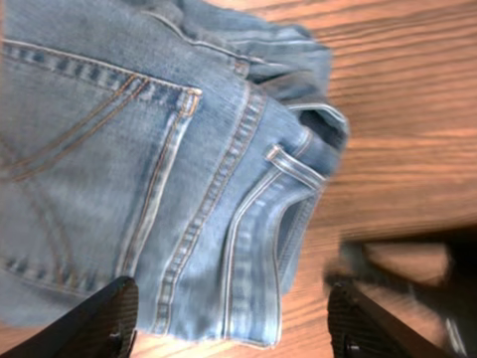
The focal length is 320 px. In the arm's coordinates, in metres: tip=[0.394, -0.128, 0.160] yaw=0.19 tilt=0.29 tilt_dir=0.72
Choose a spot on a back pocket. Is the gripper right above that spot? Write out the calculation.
Back pocket: at (93, 118)
Going straight down, the gripper lands at: (182, 163)
Error right in the picture ≈ -0.058 m
Error up in the picture ≈ 0.034 m
Picture right, in the arm's axes = (cos(yaw), sin(yaw)) = (cos(0.19), sin(0.19)) = (0.982, 0.189)
Picture up, in the arm's axes = (-sin(yaw), cos(yaw)) = (-0.189, 0.982)
Move = error right × picture right + error up × picture up = -0.058 × (0.982, 0.189) + 0.034 × (-0.189, 0.982) = (-0.063, 0.022) m
Goal = tip + move = (0.394, -0.128) + (-0.063, 0.022) = (0.331, -0.106) m
Length of the move = √((-0.063)² + 0.022²) = 0.067 m
Lined up (within 0.02 m)? 0.067 ≥ 0.02, so no
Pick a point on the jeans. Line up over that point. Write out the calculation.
Jeans: at (171, 129)
Going straight down, the gripper lands at: (182, 163)
Error right in the picture ≈ -0.006 m
Error up in the picture ≈ 0.025 m
Picture right, in the arm's axes = (cos(yaw), sin(yaw)) = (cos(0.19), sin(0.19)) = (0.982, 0.189)
Picture up, in the arm's axes = (-sin(yaw), cos(yaw)) = (-0.189, 0.982)
Move = error right × picture right + error up × picture up = -0.006 × (0.982, 0.189) + 0.025 × (-0.189, 0.982) = (-0.011, 0.023) m
Goal = tip + move = (0.394, -0.128) + (-0.011, 0.023) = (0.383, -0.105) m
Length of the move = √((-0.011)² + 0.023²) = 0.025 m
Lined up already (within 0.02 m)? 0.025 ≥ 0.02, so no
